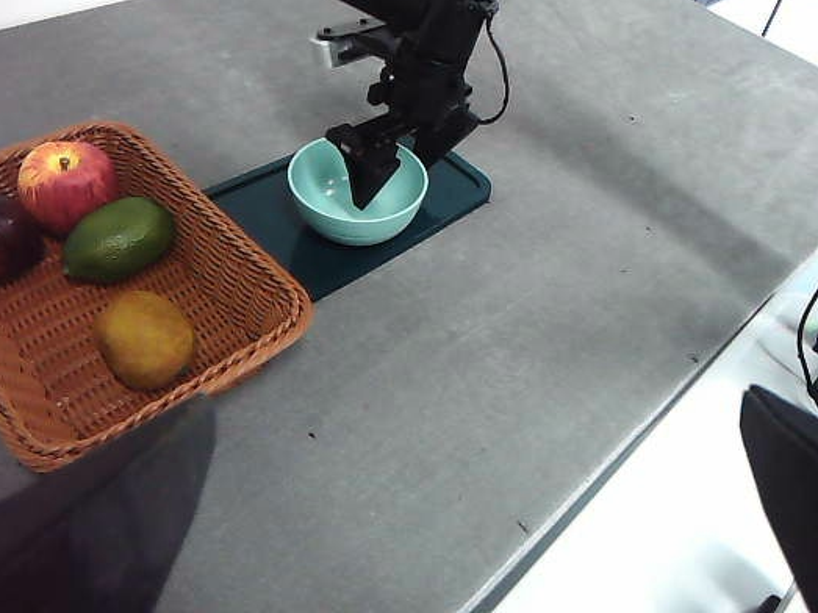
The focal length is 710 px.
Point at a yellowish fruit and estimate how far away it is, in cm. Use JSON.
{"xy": [146, 340], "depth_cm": 47.3}
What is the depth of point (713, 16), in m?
1.121
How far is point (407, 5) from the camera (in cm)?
52.0
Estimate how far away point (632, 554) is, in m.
0.478
